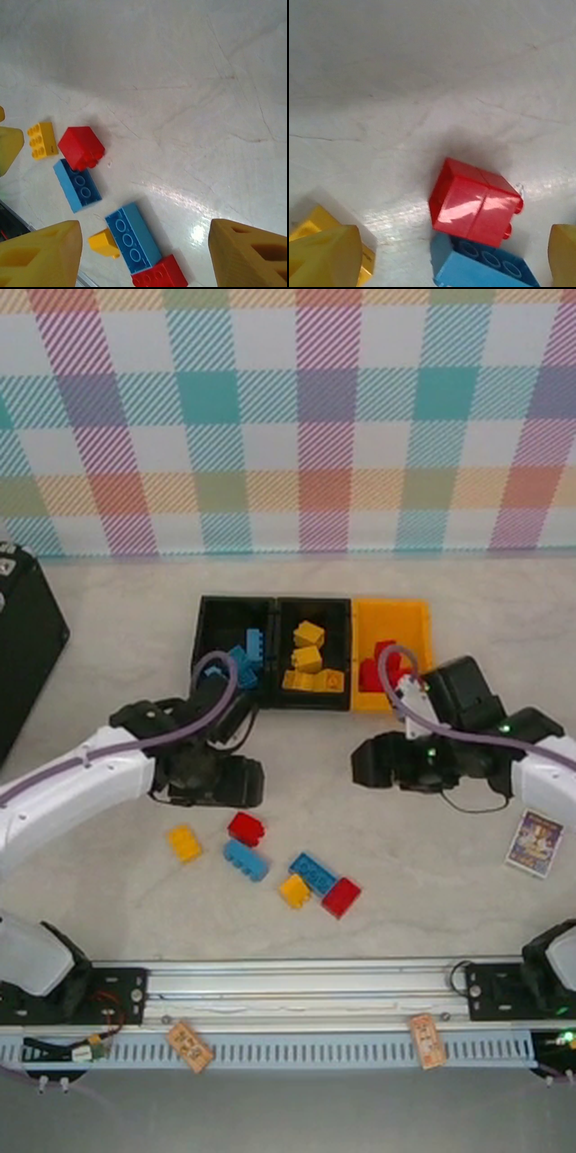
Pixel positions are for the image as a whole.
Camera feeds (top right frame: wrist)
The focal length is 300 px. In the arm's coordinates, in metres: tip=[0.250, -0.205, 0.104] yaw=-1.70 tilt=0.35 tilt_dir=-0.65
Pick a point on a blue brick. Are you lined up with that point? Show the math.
Blue brick: at (487, 275)
Going straight down, the gripper lands at: (426, 166)
Gap right in the picture ~ 0.029 m
Gap up in the picture ~ -0.056 m
Picture right, in the arm's axes = (cos(yaw), sin(yaw)) = (cos(-1.70), sin(-1.70)) = (-0.129, -0.992)
Picture up, in the arm's axes = (-sin(yaw), cos(yaw)) = (0.992, -0.129)
Move = gap right * picture right + gap up * picture up = 0.029 * (-0.129, -0.992) + (-0.056) * (0.992, -0.129) = (-0.059, -0.022) m
New position = tip + move = (0.250, -0.205) + (-0.059, -0.022) = (0.191, -0.227) m
Length of the move = sqrt((-0.059)**2 + (-0.022)**2) = 0.063 m
Lined up (within 0.02 m)? 0.063 >= 0.02, so no
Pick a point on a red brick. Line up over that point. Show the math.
Red brick: at (475, 201)
Going straight down, the gripper lands at: (426, 166)
Gap right in the picture ~ 0.022 m
Gap up in the picture ~ -0.010 m
Picture right, in the arm's axes = (cos(yaw), sin(yaw)) = (cos(-1.70), sin(-1.70)) = (-0.129, -0.992)
Picture up, in the arm's axes = (-sin(yaw), cos(yaw)) = (0.992, -0.129)
Move = gap right * picture right + gap up * picture up = 0.022 * (-0.129, -0.992) + (-0.010) * (0.992, -0.129) = (-0.013, -0.021) m
New position = tip + move = (0.250, -0.205) + (-0.013, -0.021) = (0.237, -0.226) m
Length of the move = sqrt((-0.013)**2 + (-0.021)**2) = 0.025 m
Lined up already (within 0.02 m)? 0.025 >= 0.02, so no
